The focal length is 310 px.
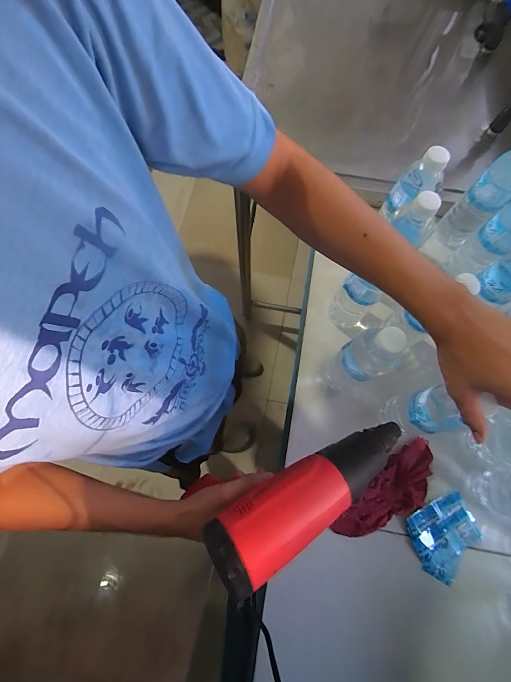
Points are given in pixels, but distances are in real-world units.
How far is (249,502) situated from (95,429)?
6.47 inches

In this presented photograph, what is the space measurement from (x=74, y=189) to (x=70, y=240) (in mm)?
29

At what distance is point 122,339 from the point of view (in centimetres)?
26.3

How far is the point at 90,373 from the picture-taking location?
24.3cm

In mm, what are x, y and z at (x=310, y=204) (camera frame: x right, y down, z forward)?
(56, -139, 319)

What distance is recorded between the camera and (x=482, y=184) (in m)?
0.509

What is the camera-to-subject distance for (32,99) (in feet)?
0.503

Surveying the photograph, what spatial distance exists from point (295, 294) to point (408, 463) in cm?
119.0

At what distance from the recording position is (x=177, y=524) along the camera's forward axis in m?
0.350

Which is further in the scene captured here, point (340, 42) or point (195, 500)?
point (340, 42)

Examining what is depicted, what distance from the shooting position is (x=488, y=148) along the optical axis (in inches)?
26.70

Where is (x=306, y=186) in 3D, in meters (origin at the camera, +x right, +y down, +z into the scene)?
(0.051, -0.155, 0.314)

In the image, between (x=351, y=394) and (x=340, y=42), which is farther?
(x=340, y=42)

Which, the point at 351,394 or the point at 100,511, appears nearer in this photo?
the point at 100,511

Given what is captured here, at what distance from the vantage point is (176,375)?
35.1 centimetres

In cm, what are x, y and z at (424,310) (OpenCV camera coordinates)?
(16.4, -3.0, 30.4)

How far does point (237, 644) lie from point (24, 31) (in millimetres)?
790

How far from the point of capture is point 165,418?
1.185 feet

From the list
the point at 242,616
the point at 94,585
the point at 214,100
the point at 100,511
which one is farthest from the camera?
the point at 94,585

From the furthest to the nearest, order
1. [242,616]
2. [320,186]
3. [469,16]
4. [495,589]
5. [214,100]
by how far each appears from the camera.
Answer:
[469,16]
[242,616]
[495,589]
[320,186]
[214,100]

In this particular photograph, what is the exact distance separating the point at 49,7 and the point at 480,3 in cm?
120.1

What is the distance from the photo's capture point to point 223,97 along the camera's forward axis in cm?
24.5

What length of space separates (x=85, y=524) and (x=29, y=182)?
35.4 cm
